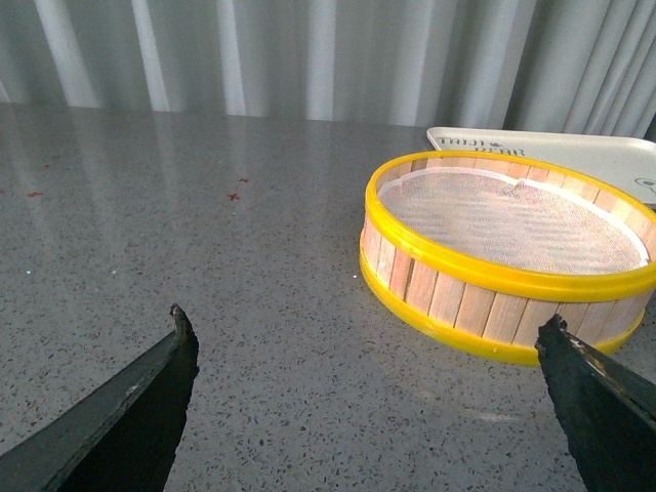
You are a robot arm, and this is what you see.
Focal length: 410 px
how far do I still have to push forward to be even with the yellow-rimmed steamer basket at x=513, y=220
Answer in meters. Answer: The approach depth from the fingertips to the yellow-rimmed steamer basket at x=513, y=220 is about 0.25m.
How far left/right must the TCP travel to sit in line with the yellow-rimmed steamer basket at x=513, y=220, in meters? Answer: Lining my fingers up with the yellow-rimmed steamer basket at x=513, y=220 takes a sideways move of 0.16m to the right.
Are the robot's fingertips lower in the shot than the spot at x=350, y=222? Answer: Yes.
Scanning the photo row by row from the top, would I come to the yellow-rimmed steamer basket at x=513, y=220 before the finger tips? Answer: Yes.
